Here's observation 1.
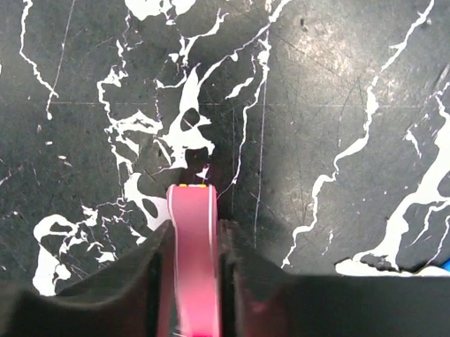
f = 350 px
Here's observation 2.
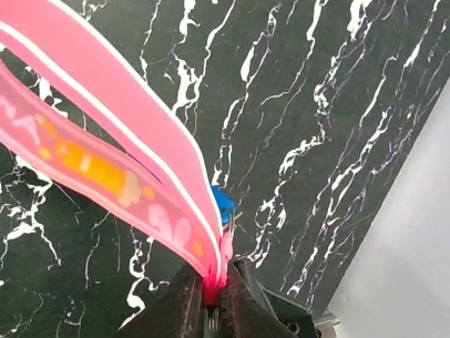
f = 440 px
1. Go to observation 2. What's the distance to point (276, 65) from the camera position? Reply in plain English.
I'd say 37.8 cm.
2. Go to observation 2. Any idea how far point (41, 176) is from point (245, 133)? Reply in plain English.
They're about 17.8 cm apart.
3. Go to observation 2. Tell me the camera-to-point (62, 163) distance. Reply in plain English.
Somewhere near 10.7 cm.
